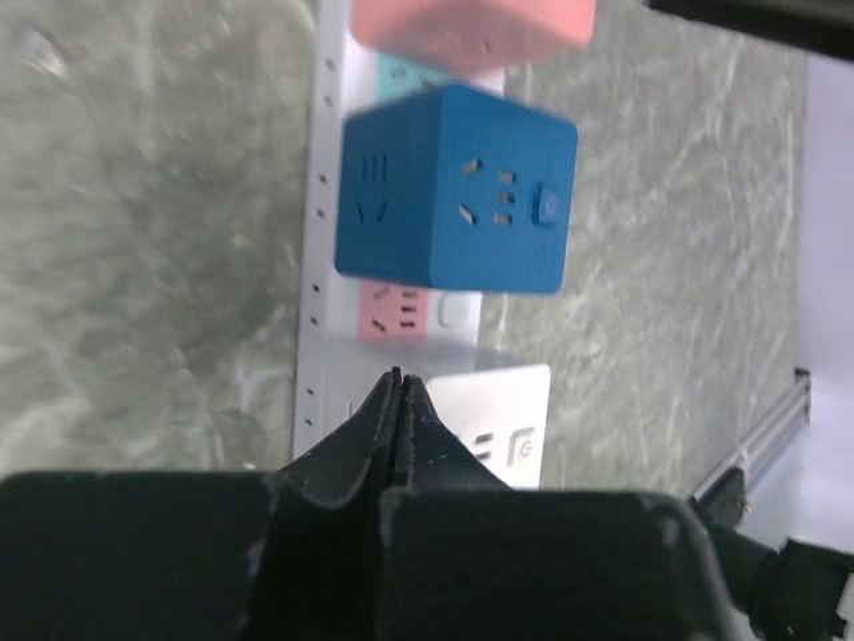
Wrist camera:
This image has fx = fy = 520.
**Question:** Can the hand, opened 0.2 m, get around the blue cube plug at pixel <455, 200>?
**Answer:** Yes.

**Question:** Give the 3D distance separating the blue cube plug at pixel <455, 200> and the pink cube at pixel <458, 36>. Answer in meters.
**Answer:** 0.063

